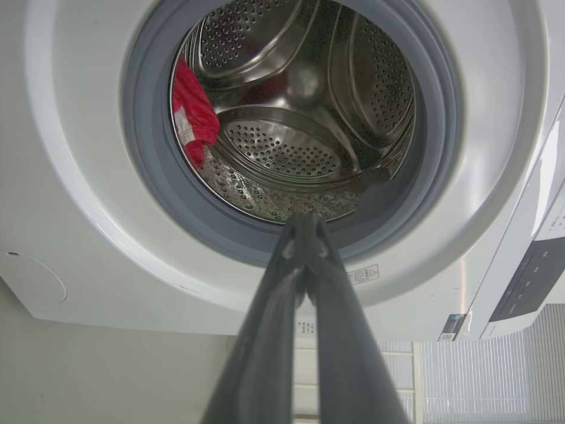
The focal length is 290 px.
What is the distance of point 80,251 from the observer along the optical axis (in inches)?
15.90

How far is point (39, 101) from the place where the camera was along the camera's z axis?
295mm

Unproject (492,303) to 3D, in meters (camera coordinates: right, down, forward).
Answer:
(0.291, 0.128, 0.377)

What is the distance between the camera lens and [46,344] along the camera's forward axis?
576 millimetres

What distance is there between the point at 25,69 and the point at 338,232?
375 mm

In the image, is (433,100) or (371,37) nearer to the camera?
(433,100)

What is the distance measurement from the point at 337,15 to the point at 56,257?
1.987 feet

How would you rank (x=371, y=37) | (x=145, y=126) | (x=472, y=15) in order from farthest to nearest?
1. (x=371, y=37)
2. (x=145, y=126)
3. (x=472, y=15)

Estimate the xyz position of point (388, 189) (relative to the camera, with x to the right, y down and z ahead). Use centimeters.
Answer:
(13.7, -2.8, 36.4)

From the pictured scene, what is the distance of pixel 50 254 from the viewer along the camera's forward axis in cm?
41.7

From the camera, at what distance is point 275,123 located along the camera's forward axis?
26.68 inches

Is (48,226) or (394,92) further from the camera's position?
(394,92)

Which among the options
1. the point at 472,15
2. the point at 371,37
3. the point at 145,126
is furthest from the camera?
the point at 371,37

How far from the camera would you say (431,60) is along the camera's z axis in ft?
0.78

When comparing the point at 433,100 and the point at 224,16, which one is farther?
the point at 224,16

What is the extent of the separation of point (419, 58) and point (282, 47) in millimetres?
419

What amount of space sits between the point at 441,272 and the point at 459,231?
0.191 ft

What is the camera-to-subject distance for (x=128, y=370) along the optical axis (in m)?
0.81

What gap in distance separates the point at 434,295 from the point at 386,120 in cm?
39.7

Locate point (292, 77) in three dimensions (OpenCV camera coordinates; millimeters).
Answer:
(20, -288, 614)

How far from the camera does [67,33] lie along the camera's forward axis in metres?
0.27

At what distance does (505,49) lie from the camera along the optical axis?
0.740 feet

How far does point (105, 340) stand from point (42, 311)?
0.27 m
